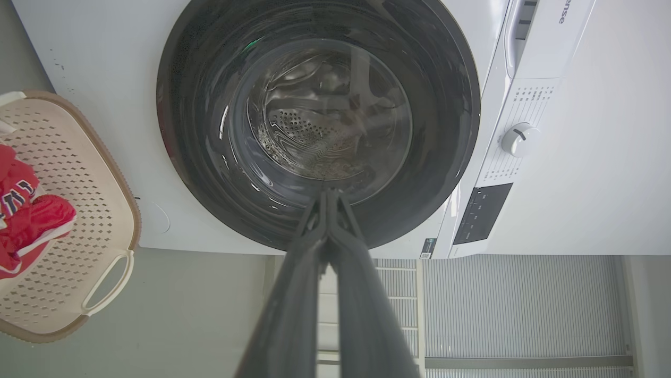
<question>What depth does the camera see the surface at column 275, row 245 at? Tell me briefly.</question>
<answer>About 52.9 centimeters from the camera.</answer>
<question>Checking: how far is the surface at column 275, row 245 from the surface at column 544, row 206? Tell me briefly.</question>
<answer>They're about 58.8 centimeters apart.</answer>
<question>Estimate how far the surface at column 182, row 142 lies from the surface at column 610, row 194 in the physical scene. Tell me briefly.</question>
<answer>Straight line: 87.3 centimeters.</answer>
